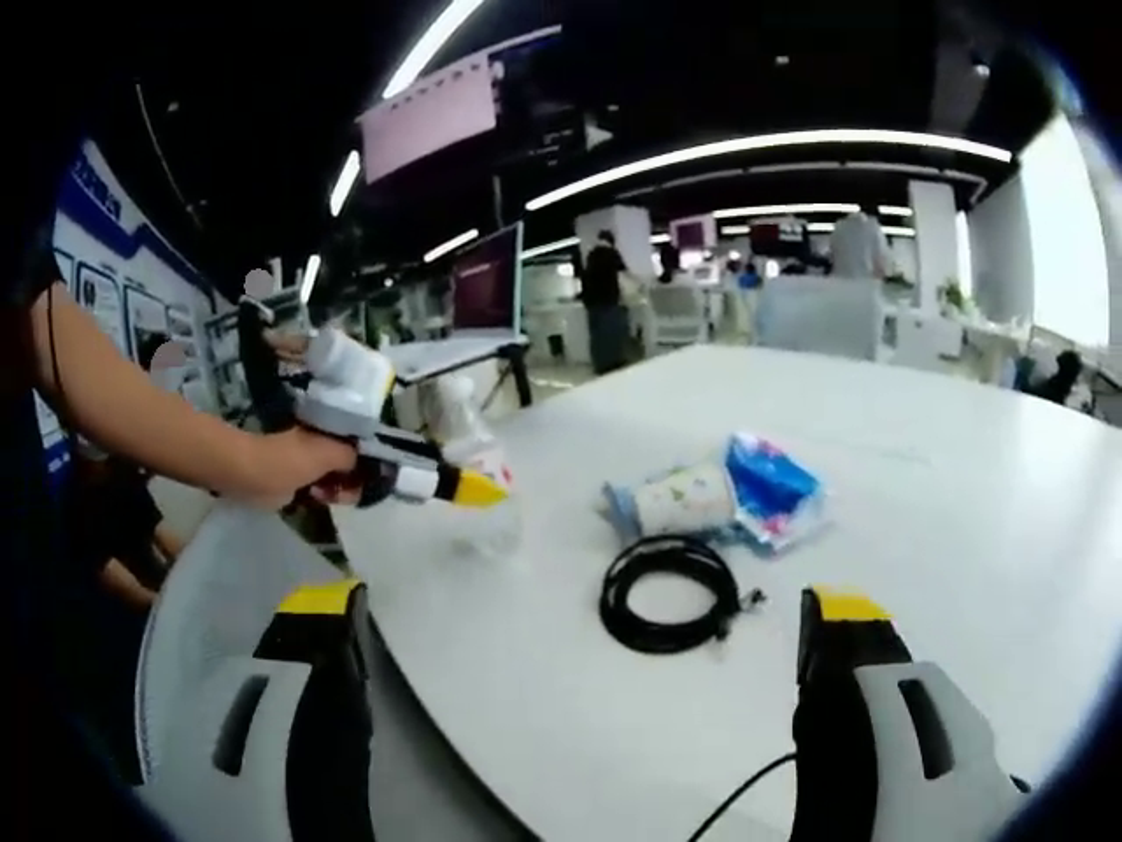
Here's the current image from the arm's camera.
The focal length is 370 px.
Q1. On the screen, to get to the white strip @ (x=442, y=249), which vertical direction does the bottle need to take?
Options: up | down
A1. up

Q2. Which horizontal direction does the bottle take toward the paper cup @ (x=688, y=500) in this image, right or left?
Options: right | left
A2. right

Q3. Compared with the white strip, which side is the paper cup on in the image, left or right?
Options: left | right
A3. right

Q4. What depth direction, closer to the camera or farther from it, takes the paper cup to the white strip?
Options: closer | farther
A4. farther

Q5. Would the paper cup be too wide to fit between fingers spread 4 centimetres apart?
Options: Yes | No
A5. Yes

